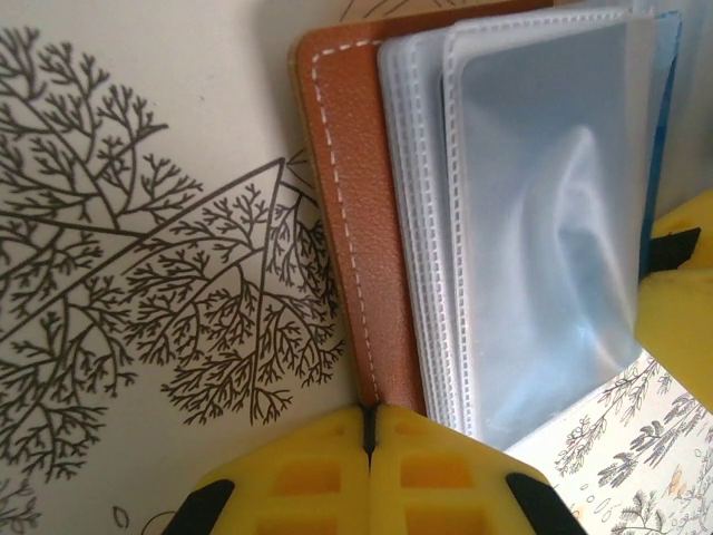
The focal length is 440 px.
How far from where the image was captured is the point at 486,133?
76mm

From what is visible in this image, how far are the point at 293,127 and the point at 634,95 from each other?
0.09 metres

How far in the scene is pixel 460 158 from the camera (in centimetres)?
7.3

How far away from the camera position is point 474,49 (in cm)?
6.8

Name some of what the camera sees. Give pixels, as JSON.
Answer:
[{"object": "clear sleeves", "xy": [535, 224]}]

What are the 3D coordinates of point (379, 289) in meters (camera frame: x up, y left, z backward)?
(-0.004, -0.003, -0.078)

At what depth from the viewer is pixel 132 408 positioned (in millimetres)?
68

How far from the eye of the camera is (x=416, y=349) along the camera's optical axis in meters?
0.09

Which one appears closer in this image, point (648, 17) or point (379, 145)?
point (379, 145)

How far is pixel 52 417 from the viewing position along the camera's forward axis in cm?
6.2

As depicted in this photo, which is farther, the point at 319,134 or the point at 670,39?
the point at 670,39

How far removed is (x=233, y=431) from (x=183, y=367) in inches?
0.67

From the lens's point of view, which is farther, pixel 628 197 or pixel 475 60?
pixel 628 197

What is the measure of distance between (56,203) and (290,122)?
0.03m

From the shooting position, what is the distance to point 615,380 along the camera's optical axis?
156 millimetres

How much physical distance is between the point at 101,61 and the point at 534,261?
0.09 m

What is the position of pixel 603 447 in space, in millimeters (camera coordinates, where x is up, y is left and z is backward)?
(-69, -94, -167)

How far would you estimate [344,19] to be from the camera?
68 mm
